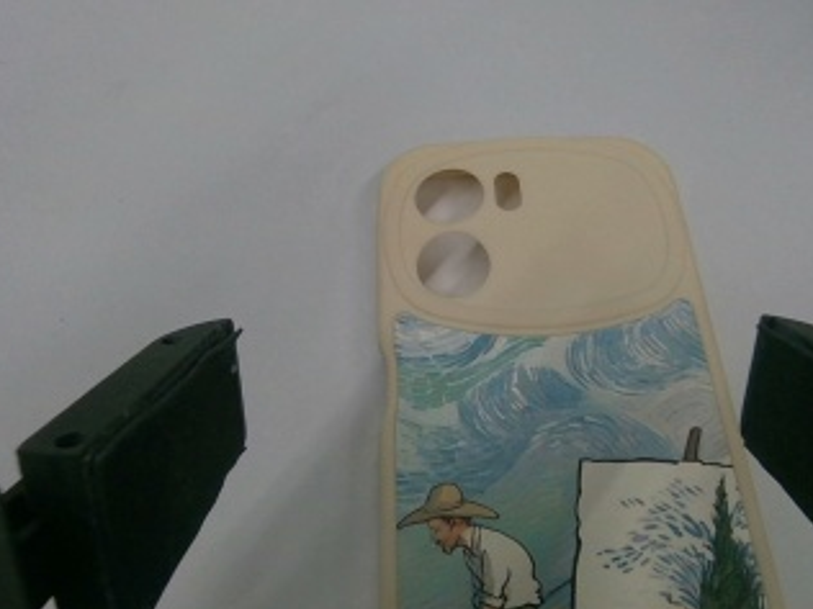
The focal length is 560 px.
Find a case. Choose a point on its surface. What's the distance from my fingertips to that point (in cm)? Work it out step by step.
Where the fingertips would meet: pixel (484, 339), depth ~ 11.2 cm
Case: pixel (544, 348), depth ~ 13.0 cm
Forward = object depth - fingertip depth = 13.0 - 11.2 = 1.8 cm
Right of the fingertips ~ 1.6 cm
Down from the fingertips ~ 0.3 cm
Straight-line distance = sqrt(forward**2 + right**2 + down**2) = sqrt(1.8**2 + 1.6**2 + 0.3**2) = 2.4 cm
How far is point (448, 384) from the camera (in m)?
0.127
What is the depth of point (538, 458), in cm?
12.0
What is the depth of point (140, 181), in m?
0.168
